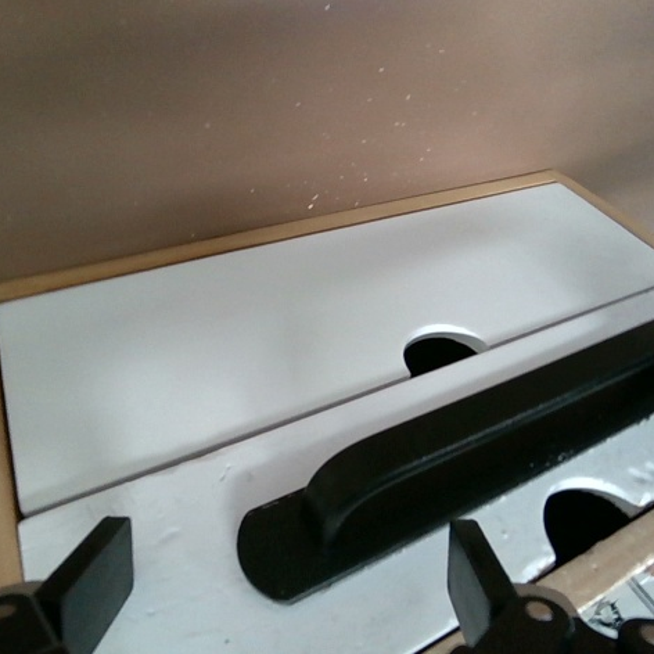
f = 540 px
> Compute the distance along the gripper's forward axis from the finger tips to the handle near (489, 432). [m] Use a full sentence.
Only counting the approach direction, the handle near (489, 432) is forward of the fingertip plane by 0.018 meters.
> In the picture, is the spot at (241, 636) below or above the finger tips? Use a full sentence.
In the picture, the spot at (241, 636) is below the finger tips.
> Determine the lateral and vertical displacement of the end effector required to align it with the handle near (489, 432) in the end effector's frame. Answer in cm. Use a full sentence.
Aligning the claw with the handle near (489, 432) in the gripper's own frame takes 6.5 centimeters to the right and 2.5 centimeters up.
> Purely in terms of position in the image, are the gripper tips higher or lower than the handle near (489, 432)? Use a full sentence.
The gripper tips are lower in the image.
